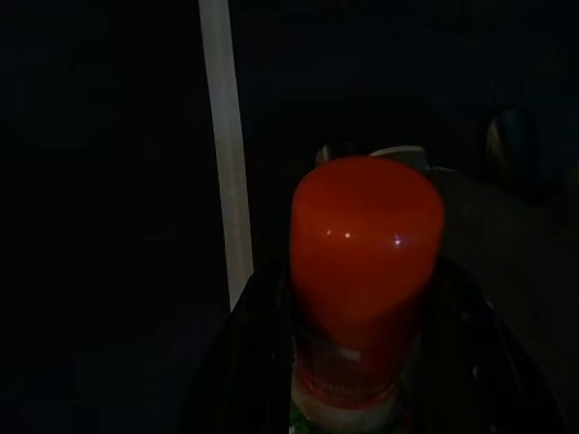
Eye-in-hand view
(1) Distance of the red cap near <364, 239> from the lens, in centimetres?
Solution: Close to 7.7 cm.
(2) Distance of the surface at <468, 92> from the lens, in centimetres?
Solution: Close to 63.9 cm.
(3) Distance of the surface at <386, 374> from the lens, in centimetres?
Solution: Close to 9.3 cm.
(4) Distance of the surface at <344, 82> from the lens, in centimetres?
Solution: Close to 61.8 cm.
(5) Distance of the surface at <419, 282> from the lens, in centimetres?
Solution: Close to 8.3 cm.
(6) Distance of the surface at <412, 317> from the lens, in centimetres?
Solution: Close to 8.7 cm.
